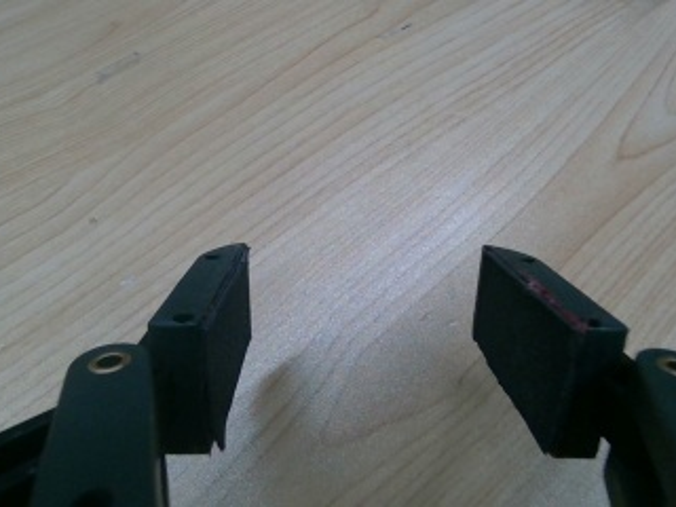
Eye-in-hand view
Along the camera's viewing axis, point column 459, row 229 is 13.9cm out.
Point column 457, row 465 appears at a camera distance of 10.1cm.
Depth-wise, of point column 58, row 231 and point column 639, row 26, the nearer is point column 58, row 231.
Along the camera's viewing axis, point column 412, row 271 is 13.1cm out.
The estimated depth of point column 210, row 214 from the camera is 14.8cm.
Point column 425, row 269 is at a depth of 13.2cm.
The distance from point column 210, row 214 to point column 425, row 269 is 7.1cm.
